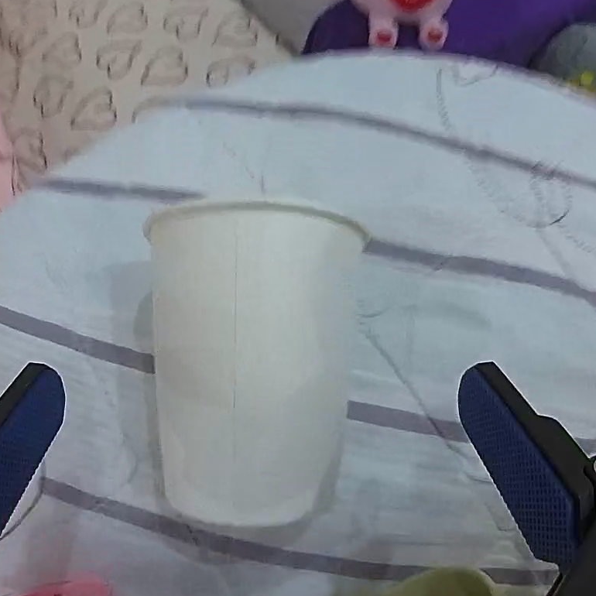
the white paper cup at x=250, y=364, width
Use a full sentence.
To grasp the white paper cup at x=250, y=364, the gripper must open about 5.6 centimetres.
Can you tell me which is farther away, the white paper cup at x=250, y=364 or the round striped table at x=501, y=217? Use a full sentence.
Between the white paper cup at x=250, y=364 and the round striped table at x=501, y=217, the object deeper in the scene is the round striped table.
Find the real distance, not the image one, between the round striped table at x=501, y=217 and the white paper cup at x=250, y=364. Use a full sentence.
In the real scene, the round striped table at x=501, y=217 and the white paper cup at x=250, y=364 are separated by 14.4 centimetres, point to point.
